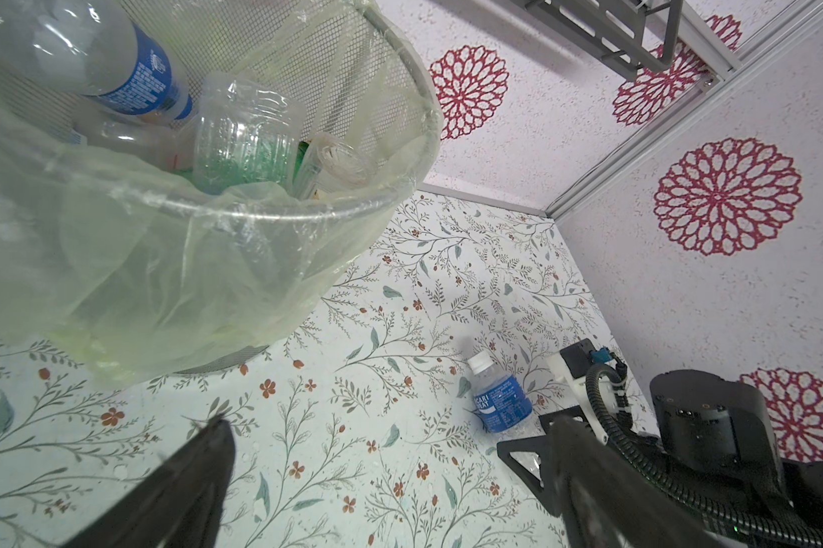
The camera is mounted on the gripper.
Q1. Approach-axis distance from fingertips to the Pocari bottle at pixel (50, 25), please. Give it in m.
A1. 0.151 metres

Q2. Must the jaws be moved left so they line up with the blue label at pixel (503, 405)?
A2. no

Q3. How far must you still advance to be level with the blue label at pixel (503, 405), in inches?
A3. 8.7 inches

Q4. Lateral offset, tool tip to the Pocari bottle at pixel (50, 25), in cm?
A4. left by 19.1 centimetres

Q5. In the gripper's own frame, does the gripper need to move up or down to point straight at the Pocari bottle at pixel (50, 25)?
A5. up

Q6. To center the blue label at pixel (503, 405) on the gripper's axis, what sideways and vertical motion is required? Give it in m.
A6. right by 0.125 metres and down by 0.262 metres

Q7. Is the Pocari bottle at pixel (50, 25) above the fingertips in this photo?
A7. yes

